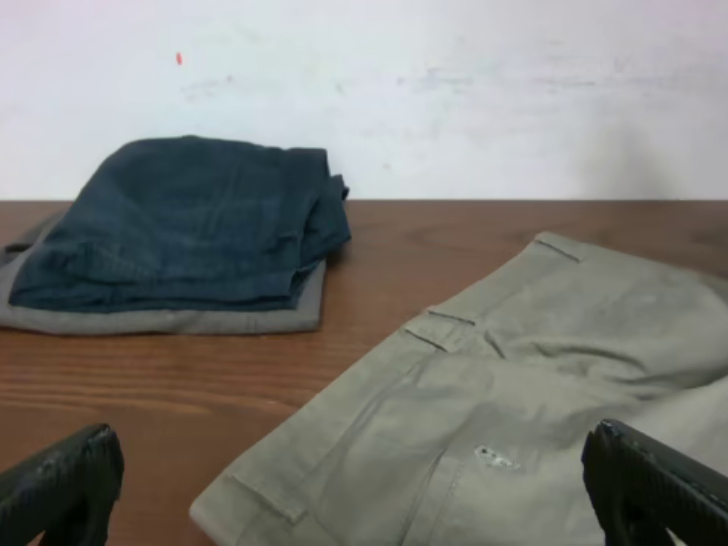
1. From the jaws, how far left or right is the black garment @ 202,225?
Left 14.1 cm.
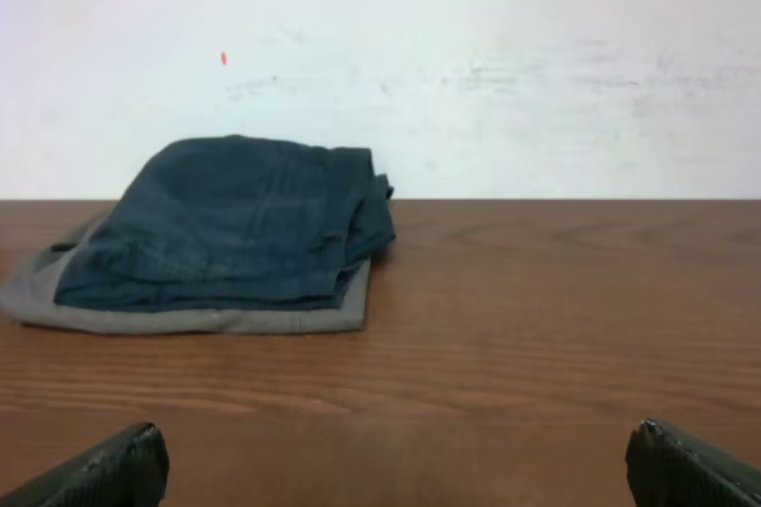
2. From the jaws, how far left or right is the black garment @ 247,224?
Left 14.0 cm.
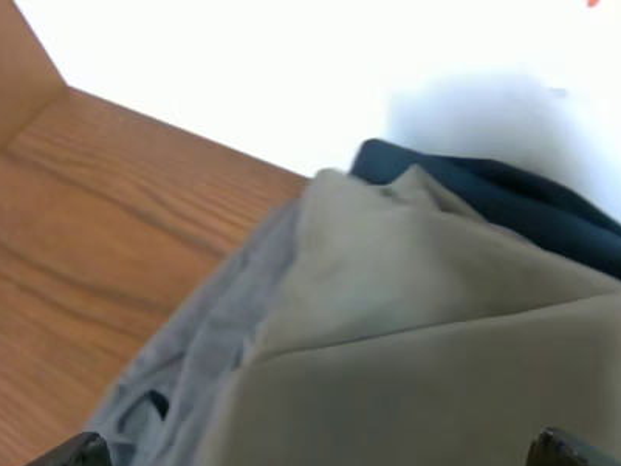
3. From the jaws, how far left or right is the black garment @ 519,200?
Right 9.6 cm.
